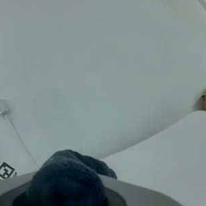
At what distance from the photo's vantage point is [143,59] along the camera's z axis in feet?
1.768

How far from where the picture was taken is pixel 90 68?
504 mm

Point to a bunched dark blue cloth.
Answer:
(70, 182)

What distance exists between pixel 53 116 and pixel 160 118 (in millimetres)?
560

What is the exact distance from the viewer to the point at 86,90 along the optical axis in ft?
1.646

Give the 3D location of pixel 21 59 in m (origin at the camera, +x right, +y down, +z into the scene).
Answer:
(-0.439, -0.275, 0.450)

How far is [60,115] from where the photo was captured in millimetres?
486

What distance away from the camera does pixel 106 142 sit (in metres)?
0.519

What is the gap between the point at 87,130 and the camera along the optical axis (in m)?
0.505

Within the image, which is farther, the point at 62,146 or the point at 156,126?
the point at 156,126

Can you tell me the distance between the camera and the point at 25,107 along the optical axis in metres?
0.458

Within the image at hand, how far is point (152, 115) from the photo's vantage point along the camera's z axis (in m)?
0.549

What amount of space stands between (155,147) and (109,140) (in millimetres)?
235

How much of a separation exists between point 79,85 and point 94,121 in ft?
0.631

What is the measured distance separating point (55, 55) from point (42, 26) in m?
0.217

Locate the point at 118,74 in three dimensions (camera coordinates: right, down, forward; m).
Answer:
(0.075, -0.137, 0.521)
